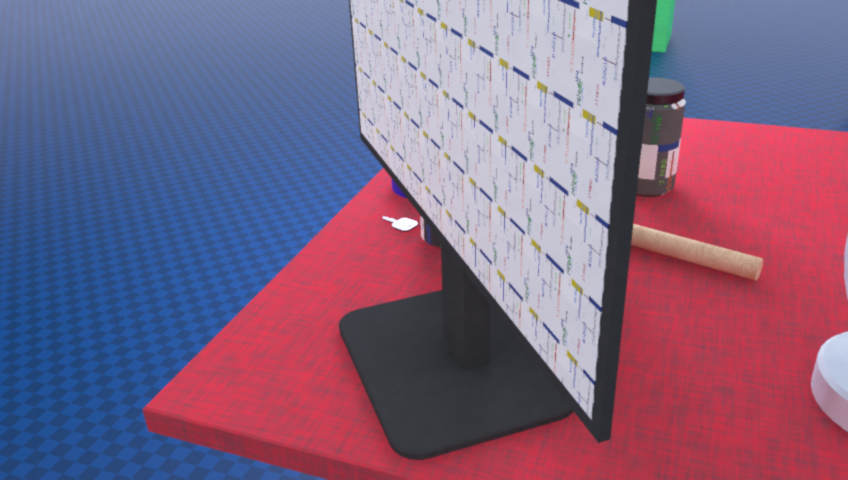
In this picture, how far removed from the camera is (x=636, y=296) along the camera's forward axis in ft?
2.700

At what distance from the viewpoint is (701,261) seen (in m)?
0.860

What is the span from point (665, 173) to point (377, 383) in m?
0.514

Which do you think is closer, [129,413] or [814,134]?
[814,134]

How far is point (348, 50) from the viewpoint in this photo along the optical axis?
153.76 inches

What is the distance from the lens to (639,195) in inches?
40.41

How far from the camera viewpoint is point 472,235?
0.589m

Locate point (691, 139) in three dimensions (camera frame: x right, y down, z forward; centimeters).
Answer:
(41.0, -15.4, 118.8)

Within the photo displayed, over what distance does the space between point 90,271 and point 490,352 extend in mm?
1674

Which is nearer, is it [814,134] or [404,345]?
[404,345]

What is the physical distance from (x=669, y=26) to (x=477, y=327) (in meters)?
3.392

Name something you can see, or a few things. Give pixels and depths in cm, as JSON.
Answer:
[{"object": "jar", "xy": [661, 137], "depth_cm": 97.7}]

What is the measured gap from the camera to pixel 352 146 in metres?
2.802

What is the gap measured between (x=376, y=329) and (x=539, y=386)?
17.6 cm

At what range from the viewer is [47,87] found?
3.559 metres

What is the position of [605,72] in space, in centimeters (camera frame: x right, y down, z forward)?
(8.6, -7.9, 36.7)

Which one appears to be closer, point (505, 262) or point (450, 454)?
point (505, 262)

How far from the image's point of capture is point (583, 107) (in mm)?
393
